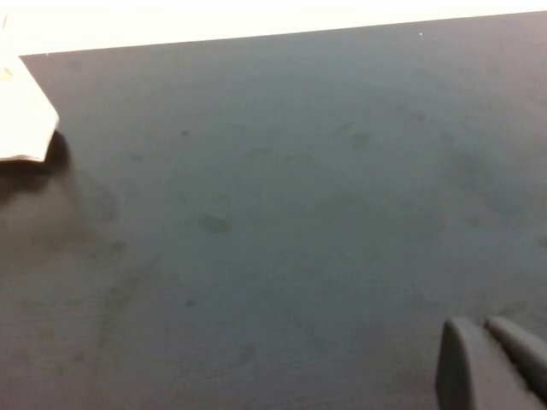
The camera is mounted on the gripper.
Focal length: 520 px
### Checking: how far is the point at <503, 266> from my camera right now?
Roughly 292 mm from the viewpoint.

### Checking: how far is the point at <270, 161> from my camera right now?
Roughly 358 mm from the viewpoint.

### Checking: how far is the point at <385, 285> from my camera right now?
Roughly 281 mm from the viewpoint.

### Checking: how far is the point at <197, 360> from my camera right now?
Roughly 249 mm from the viewpoint.

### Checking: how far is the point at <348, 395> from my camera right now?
Roughly 237 mm from the viewpoint.

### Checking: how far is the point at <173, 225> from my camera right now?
Roughly 312 mm from the viewpoint.

